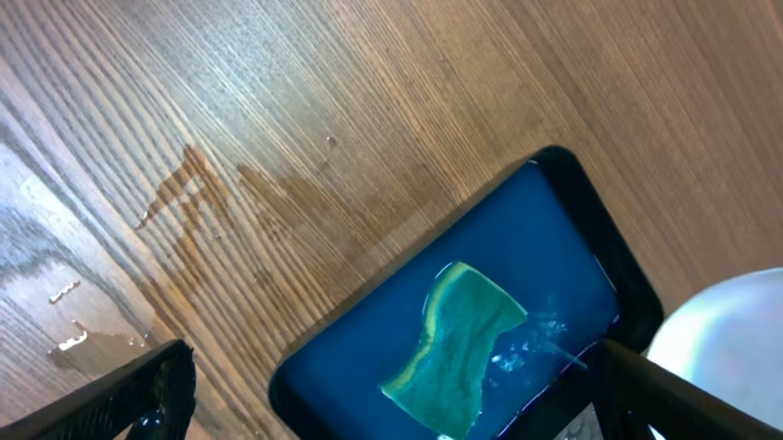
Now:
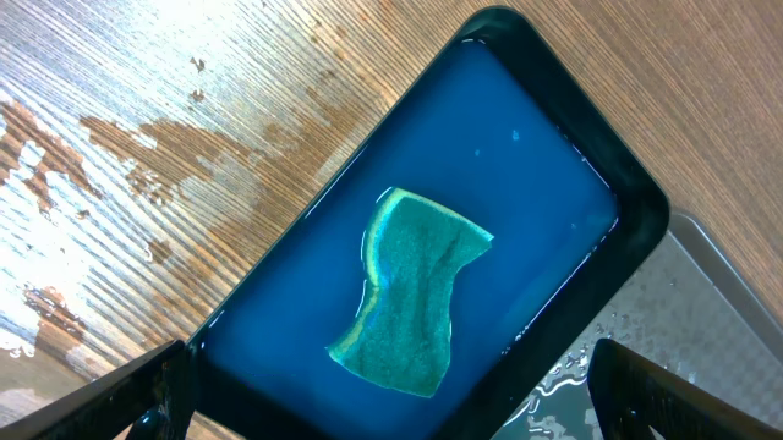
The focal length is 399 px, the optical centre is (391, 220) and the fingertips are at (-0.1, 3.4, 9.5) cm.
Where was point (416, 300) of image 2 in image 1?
[464, 354]
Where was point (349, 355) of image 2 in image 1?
[402, 392]
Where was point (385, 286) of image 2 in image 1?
[440, 339]
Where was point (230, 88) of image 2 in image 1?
[350, 163]
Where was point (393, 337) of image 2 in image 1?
[441, 383]
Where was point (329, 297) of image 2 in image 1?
[389, 341]
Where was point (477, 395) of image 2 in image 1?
out of view
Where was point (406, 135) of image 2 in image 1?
[473, 222]
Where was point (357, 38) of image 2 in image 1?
[448, 144]
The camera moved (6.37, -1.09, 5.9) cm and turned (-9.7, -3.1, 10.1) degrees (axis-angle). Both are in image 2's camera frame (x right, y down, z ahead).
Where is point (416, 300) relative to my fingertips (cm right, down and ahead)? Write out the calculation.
Same point in image 1: (464, 354)
Lens distortion: small
With the camera's turn undone = (464, 354) rotated by (9.7, 3.1, -10.1) degrees = (499, 268)
Parallax in x = 499 − 416 = 83 px
Pixels from centre = 499 − 391 = 108 px
Depth = (focal length × move right − pixels from centre × move ahead) ÷ parallax = (399 × 6.37 − 108 × 5.9) ÷ 83 = (2541.63 − 637.2) ÷ 83 = 1904.43 ÷ 83 = 22.9 cm
Right of the camera = (x − centre x) × depth ÷ focal length = (416 − 391) × 22.9 ÷ 399 = 1.4 cm
Down from the camera = (y − centre y) × depth ÷ focal length = (300 − 220) × 22.9 ÷ 399 = 4.6 cm
Offset = (right, down, depth) − fingertips = (1.4, 4.6, 22.9) − (-0.1, 3.4, 9.5) = (1.5, 1.2, 13.4) cm
Would closing now pinch that exact spot? no
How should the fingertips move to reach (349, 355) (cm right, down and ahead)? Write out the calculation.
Same point in image 1: (402, 392)
Lens distortion: small
With the camera's turn undone = (402, 392) rotated by (9.7, 3.1, -10.1) degrees = (445, 311)
Parallax in x = 445 − 349 = 96 px
Pixels from centre = 445 − 391 = 54 px
Depth = (focal length × move right − pixels from centre × move ahead) ÷ parallax = (399 × 6.37 − 54 × 5.9) ÷ 96 = (2541.63 − 318.6) ÷ 96 = 2223.03 ÷ 96 = 23.2 cm
Right of the camera = (x − centre x) × depth ÷ focal length = (349 − 391) × 23.2 ÷ 399 = -2.4 cm
Down from the camera = (y − centre y) × depth ÷ focal length = (355 − 220) × 23.2 ÷ 399 = 7.8 cm
Offset = (right, down, depth) − fingertips = (-2.4, 7.8, 23.2) − (-0.1, 3.4, 9.5) = (-2.3, 4.4, 13.7) cm
Would closing now pinch that exact spot? no
